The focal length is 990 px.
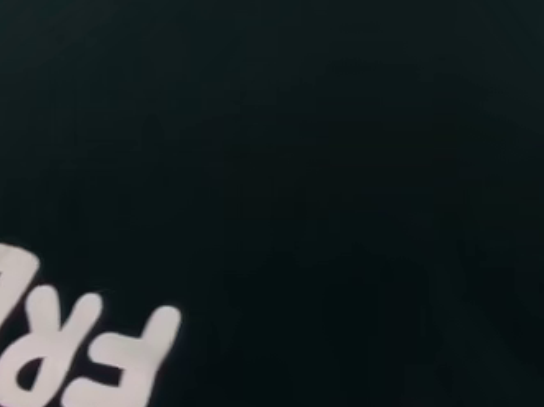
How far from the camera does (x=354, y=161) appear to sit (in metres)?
0.373

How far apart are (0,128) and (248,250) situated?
0.153 meters

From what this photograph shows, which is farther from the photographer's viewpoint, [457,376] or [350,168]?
[350,168]

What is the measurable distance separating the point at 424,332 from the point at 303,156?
0.299 feet

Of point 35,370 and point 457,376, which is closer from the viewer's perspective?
point 457,376

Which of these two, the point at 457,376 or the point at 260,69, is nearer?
the point at 457,376

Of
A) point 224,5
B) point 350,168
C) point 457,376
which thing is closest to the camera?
point 457,376

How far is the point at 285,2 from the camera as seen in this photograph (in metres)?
0.428

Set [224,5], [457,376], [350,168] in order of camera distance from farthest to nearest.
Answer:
[224,5] > [350,168] > [457,376]

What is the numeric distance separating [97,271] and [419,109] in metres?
0.141

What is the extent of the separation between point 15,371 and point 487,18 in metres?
0.225

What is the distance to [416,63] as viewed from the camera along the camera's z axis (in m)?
0.384

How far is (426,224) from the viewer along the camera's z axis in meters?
0.348

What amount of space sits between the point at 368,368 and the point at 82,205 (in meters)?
0.151

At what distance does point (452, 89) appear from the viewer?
0.371 metres

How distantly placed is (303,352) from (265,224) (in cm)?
5.6

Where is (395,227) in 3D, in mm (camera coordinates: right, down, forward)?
(44, 9, 352)

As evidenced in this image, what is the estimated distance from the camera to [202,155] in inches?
15.97

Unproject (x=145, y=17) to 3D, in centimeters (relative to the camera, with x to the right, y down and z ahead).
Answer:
(-5.8, -8.6, 46.0)

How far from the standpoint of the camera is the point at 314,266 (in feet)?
1.175

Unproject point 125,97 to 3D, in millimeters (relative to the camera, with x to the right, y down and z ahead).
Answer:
(-64, -47, 440)

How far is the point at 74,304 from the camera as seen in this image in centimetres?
39.4

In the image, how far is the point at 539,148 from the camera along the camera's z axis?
344mm
